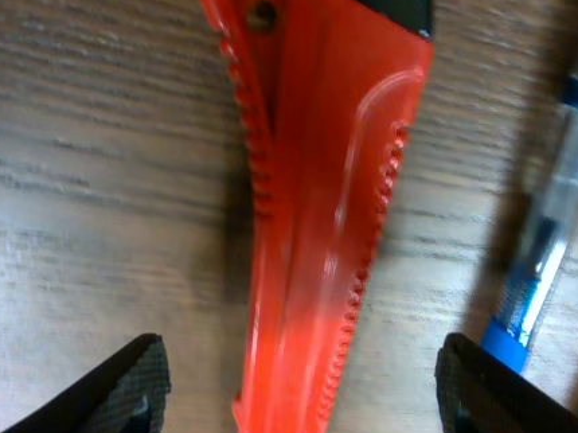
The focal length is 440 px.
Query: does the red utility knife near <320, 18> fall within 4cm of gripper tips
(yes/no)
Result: no
